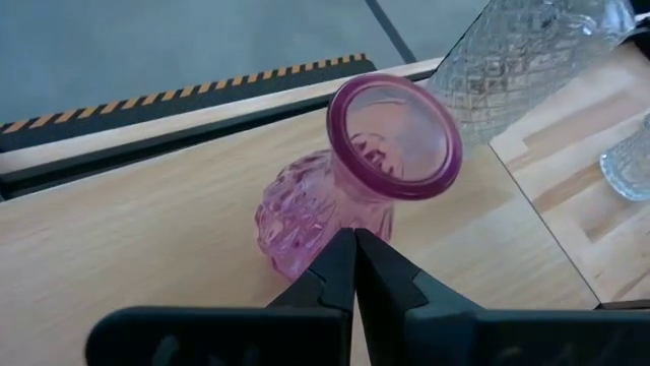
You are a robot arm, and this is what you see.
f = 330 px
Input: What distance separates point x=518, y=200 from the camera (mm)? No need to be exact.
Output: 233 millimeters
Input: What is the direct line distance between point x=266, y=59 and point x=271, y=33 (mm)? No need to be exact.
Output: 156 millimeters
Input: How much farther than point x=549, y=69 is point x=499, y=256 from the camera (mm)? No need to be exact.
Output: 64 millimeters
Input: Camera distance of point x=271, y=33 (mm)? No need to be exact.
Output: 1446 millimeters
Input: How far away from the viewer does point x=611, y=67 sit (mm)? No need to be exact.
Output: 430 millimeters
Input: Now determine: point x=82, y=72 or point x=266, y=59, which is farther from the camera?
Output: Point x=266, y=59
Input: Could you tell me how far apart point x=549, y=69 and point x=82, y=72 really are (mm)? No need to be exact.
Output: 1431 millimeters
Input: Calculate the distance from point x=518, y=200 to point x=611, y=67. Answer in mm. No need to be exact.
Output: 352 millimeters
